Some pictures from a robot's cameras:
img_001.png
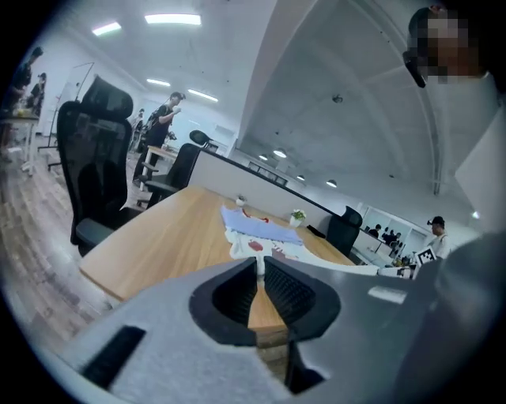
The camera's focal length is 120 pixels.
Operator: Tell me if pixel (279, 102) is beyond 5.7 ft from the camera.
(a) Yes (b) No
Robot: a
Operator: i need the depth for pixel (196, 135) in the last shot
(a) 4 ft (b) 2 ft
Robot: a
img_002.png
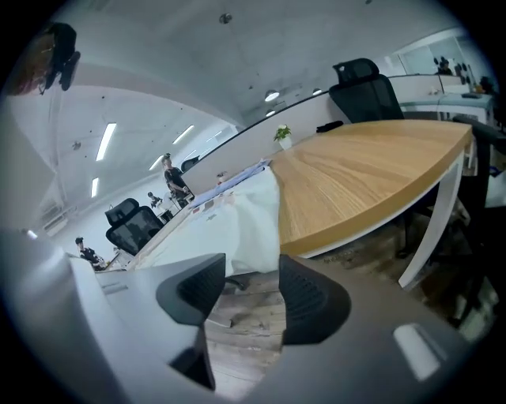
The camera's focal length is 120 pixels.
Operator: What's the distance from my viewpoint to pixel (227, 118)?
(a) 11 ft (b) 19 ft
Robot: a
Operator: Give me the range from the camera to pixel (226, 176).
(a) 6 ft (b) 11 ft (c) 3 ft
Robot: c
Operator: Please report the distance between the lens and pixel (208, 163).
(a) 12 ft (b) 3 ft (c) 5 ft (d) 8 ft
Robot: b
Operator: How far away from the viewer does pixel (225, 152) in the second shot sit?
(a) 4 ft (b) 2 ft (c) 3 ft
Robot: c
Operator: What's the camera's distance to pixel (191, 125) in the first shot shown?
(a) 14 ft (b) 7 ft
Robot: a
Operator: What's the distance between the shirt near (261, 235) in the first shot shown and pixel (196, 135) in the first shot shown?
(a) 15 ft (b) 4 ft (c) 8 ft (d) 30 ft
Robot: b
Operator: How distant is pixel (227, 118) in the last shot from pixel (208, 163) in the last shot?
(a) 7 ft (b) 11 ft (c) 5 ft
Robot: b
